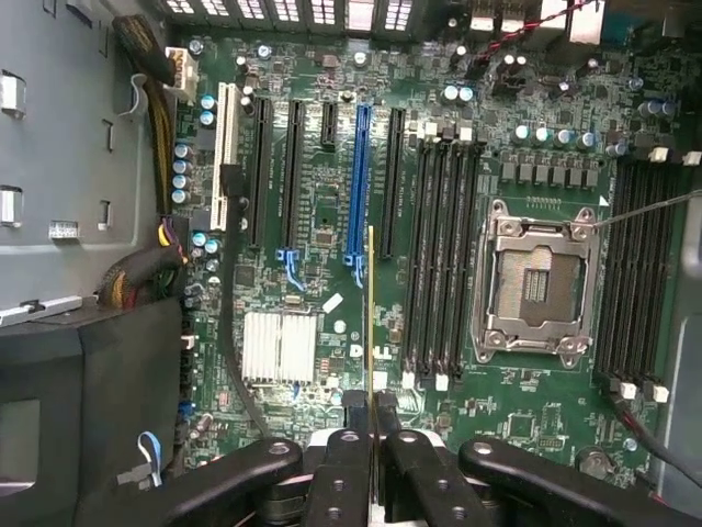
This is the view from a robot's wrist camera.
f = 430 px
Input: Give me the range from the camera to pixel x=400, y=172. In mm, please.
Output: Roughly 264 millimetres.
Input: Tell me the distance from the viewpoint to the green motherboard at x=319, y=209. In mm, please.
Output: Roughly 270 millimetres.
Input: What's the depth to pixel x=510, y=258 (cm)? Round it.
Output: Roughly 27 centimetres.
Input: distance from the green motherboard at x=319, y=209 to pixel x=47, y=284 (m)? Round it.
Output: Roughly 0.15 metres.
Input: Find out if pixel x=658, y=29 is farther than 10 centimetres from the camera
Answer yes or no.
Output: Yes.
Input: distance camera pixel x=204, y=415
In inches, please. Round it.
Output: Roughly 11 inches.
